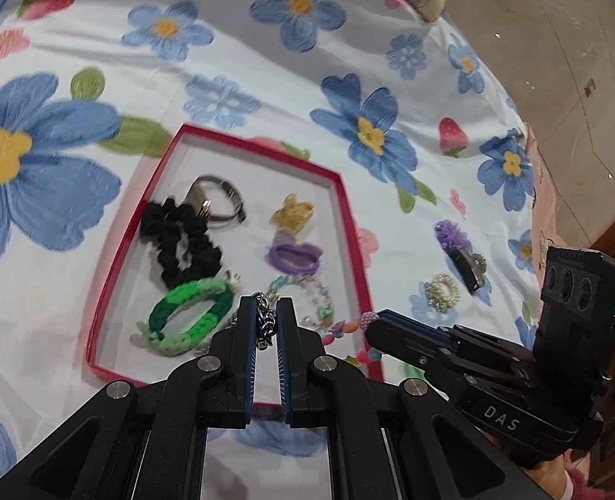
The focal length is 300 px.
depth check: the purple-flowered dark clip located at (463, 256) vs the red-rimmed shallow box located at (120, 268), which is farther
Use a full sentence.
Between the purple-flowered dark clip located at (463, 256) and the red-rimmed shallow box located at (120, 268), the one lying at greater depth is the purple-flowered dark clip.
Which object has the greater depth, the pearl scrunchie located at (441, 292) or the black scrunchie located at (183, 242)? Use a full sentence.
Between the pearl scrunchie located at (441, 292) and the black scrunchie located at (183, 242), the object deeper in the scene is the pearl scrunchie.
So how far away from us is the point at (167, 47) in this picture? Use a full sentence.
Seen from the camera, the point at (167, 47) lies at a depth of 324 mm.
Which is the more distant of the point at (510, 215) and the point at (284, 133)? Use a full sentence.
Of the point at (510, 215) and the point at (284, 133), the one with the larger depth is the point at (510, 215).
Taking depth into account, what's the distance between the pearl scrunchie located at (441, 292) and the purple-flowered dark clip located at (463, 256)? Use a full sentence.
distance from the pearl scrunchie located at (441, 292) to the purple-flowered dark clip located at (463, 256) is roughly 133 mm
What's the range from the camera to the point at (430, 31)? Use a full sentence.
Looking through the camera, the point at (430, 31) is about 489 mm away.
